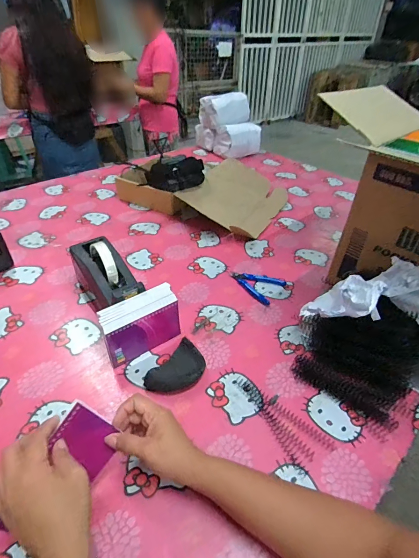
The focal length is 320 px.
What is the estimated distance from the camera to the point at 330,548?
31.5 cm

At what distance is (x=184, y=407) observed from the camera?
1.595 ft

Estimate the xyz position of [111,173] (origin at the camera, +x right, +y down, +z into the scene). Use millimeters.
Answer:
(-358, -387, 1185)

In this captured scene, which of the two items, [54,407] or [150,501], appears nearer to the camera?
[150,501]

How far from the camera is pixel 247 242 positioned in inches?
33.15

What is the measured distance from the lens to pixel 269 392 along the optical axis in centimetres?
50.7

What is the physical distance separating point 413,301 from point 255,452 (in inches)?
12.98

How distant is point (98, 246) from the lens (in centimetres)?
58.8

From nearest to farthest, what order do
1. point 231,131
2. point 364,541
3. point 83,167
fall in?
1. point 364,541
2. point 231,131
3. point 83,167

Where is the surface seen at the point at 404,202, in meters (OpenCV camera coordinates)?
(0.330, -0.130, 0.547)

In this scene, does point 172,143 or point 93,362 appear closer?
point 93,362

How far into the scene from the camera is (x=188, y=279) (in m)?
0.718

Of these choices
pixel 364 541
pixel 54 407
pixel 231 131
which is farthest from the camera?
pixel 231 131

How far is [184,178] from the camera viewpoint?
3.059 ft

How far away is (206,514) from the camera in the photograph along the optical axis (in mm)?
385

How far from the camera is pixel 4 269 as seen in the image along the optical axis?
0.709m

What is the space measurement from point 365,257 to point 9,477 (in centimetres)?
63.3

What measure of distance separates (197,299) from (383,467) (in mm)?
406

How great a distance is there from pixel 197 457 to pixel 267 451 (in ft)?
0.389

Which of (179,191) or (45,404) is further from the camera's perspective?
(179,191)

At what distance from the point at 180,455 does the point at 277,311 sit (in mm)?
351

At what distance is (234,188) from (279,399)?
72.7 cm

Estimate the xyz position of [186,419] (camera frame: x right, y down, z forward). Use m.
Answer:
(-0.033, 0.206, 0.473)
